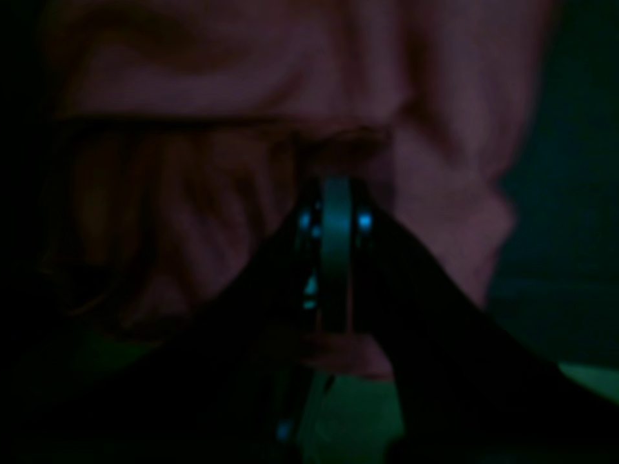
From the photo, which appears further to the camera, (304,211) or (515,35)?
(515,35)

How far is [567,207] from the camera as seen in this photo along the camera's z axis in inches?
5.88

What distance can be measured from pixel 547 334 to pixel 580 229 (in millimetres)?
61

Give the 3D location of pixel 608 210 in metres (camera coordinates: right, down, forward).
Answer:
(0.134, -0.010, 0.146)

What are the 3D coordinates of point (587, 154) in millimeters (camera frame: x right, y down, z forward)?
(118, -33, 139)

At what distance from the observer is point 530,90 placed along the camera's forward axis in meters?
0.132

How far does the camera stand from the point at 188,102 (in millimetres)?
142

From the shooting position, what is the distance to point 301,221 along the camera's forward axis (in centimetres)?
8.8

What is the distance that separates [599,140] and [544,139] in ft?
0.072

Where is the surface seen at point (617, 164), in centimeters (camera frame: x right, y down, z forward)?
(13.1, -2.9, 13.8)

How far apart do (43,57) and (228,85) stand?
0.323 feet

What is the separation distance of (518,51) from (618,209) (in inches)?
3.36

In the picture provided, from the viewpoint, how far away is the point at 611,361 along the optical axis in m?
0.175

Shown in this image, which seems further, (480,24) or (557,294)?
(557,294)

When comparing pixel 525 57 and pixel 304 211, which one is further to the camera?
pixel 525 57

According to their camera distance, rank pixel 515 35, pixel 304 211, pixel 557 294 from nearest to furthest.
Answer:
1. pixel 304 211
2. pixel 515 35
3. pixel 557 294

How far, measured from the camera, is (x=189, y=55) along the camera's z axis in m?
0.141

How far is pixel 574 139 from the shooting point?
0.138 m

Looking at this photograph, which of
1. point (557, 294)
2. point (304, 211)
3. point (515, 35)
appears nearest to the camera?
point (304, 211)

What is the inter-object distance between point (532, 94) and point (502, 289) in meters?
0.093

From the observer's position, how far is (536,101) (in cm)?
13.6

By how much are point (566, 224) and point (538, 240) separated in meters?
0.014

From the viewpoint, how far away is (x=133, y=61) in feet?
0.472
